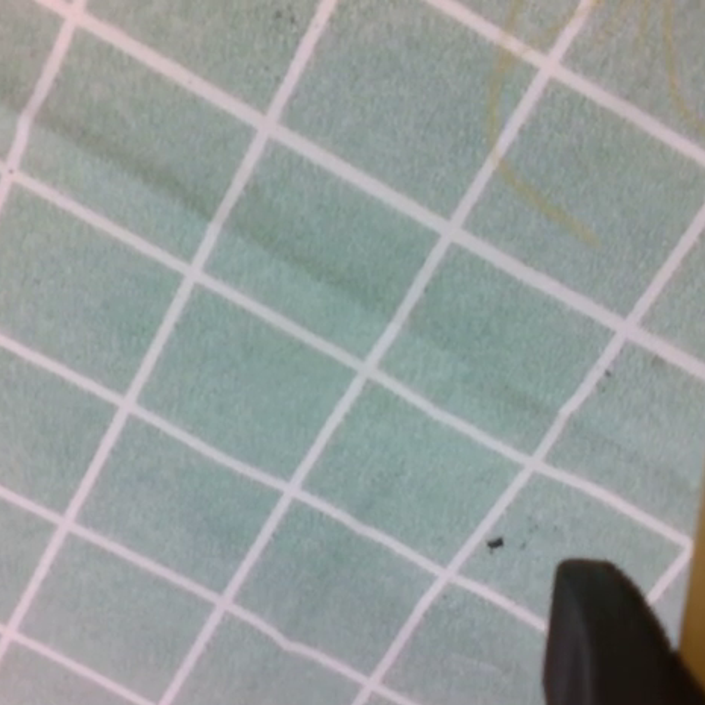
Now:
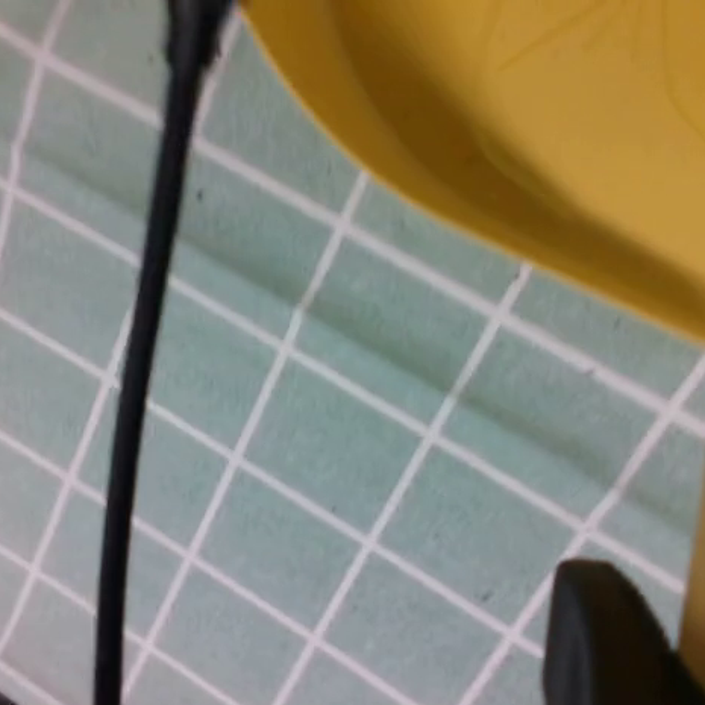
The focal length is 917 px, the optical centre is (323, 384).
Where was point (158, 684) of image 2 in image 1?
out of view
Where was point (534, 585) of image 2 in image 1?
out of view
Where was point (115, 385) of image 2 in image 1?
out of view
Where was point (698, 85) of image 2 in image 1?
out of view
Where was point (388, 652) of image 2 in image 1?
out of view
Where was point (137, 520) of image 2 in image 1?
out of view
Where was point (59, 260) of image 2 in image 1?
out of view
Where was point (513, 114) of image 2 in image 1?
out of view
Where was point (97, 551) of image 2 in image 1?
out of view
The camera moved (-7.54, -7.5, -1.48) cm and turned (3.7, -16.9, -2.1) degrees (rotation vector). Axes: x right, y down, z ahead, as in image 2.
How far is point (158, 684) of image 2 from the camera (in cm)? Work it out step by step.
Match in image 1: out of view, so can't triangulate
Depth by eye ≈ 31.6 cm
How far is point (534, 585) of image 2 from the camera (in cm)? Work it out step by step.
Match in image 1: out of view, so can't triangulate
Depth by eye ≈ 25.6 cm
